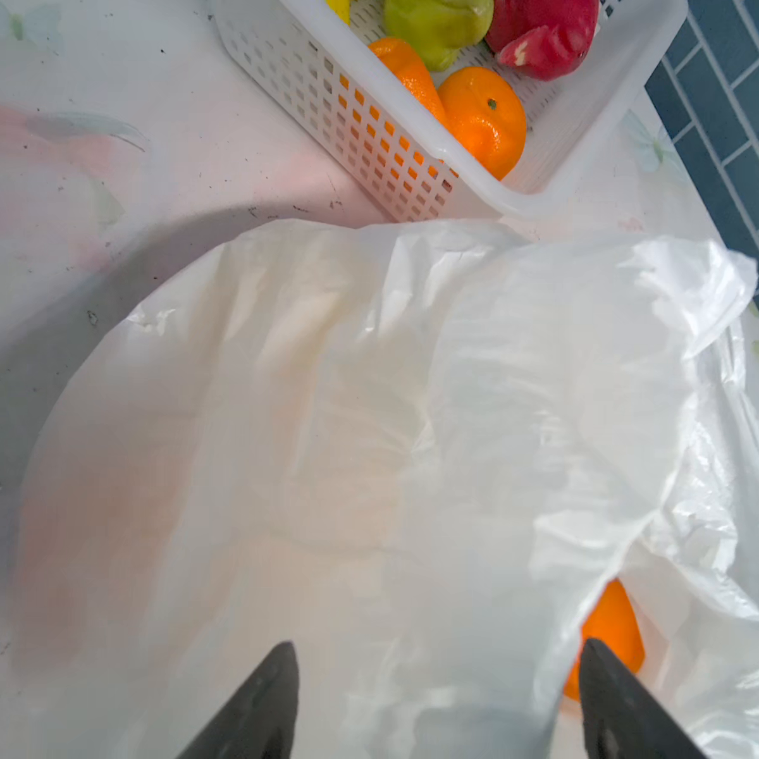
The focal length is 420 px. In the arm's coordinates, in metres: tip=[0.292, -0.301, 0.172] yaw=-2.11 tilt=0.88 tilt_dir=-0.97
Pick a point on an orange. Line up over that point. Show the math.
Orange: at (487, 122)
Where the gripper would land: (307, 590)
Offset right in the image: about 0.081 m
Offset up in the image: about 0.279 m
Image right, in the arm's axes = (cos(yaw), sin(yaw)) = (cos(-2.11), sin(-2.11)) = (-0.513, -0.858)
Image up, in the arm's axes = (-sin(yaw), cos(yaw)) = (0.858, -0.513)
Move = offset right * image right + offset up * image up = 0.081 * (-0.513, -0.858) + 0.279 * (0.858, -0.513) = (0.198, -0.213) m
Target = tip + move = (0.292, -0.301) + (0.198, -0.213) = (0.490, -0.514) m
Distance to move = sqrt(0.198^2 + (-0.213)^2) = 0.291 m
Lined up before moving (within 0.02 m)? 0.291 >= 0.02, so no
